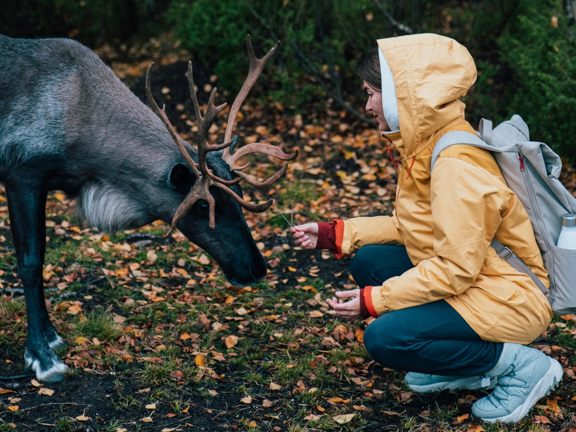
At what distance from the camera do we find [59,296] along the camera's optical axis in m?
4.74

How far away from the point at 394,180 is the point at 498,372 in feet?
13.9

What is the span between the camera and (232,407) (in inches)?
140

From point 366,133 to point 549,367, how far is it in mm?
5357

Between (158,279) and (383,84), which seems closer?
(383,84)

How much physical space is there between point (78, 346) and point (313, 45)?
5836 mm

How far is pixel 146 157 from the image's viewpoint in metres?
3.96

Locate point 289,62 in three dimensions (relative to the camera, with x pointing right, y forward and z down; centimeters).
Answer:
(2, 840, -204)

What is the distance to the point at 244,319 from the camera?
462 centimetres

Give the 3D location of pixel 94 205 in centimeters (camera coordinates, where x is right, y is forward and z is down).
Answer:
(-124, 404, -7)

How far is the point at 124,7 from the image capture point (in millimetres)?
10715

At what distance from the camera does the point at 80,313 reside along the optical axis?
4.45 meters

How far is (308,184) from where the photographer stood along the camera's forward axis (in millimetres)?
7143

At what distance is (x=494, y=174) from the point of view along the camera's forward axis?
2.90 m

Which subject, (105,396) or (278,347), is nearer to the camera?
(105,396)

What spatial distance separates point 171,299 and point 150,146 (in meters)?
1.40

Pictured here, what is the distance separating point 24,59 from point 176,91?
5.26m

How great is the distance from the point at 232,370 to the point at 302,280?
4.44ft

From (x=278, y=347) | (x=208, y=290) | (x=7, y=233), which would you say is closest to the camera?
(x=278, y=347)

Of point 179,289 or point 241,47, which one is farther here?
point 241,47

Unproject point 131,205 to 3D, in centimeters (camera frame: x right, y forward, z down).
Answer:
(-100, 404, -7)

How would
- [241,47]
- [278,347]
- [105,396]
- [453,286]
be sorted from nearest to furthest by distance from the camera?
[453,286] → [105,396] → [278,347] → [241,47]

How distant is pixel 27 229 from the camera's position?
376 centimetres
